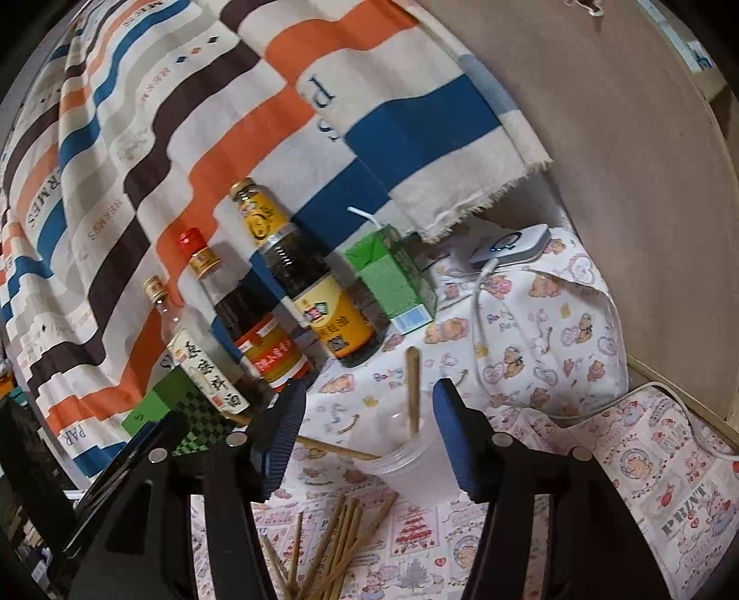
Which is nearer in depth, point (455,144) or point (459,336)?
point (455,144)

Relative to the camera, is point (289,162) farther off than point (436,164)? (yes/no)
Yes.

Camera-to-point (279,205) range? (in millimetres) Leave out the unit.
305

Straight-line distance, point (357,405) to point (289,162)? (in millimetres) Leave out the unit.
293

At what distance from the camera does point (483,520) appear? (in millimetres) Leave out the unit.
188

